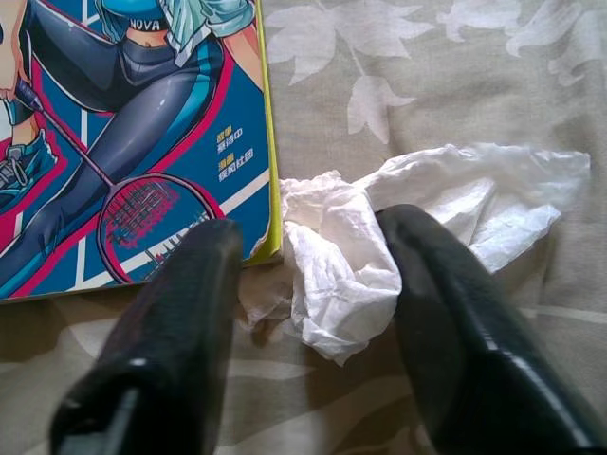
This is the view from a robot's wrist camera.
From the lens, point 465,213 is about 4.7 in away.
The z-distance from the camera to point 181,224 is 4.9 in.
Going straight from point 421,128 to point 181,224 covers 3.5 in.
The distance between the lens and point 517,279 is 4.5 in.
